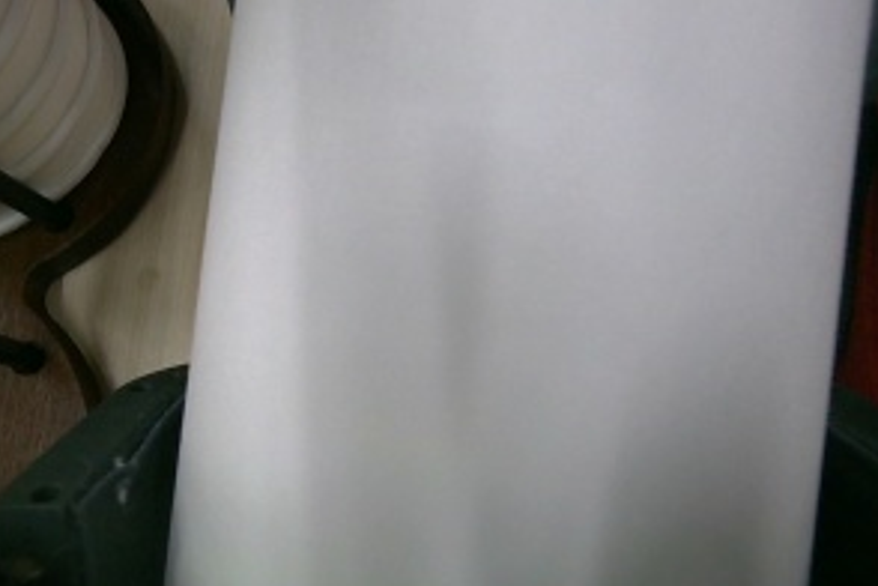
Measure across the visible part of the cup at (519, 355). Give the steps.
Actual size ~ 6.2 cm
Edges: (197, 324), (827, 386)
Size in pixels = sqrt((827 - 197)**2 + (386 - 324)**2) = 633 px
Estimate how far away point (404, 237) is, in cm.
5.4
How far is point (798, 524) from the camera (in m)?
0.064
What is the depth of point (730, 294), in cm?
5.5
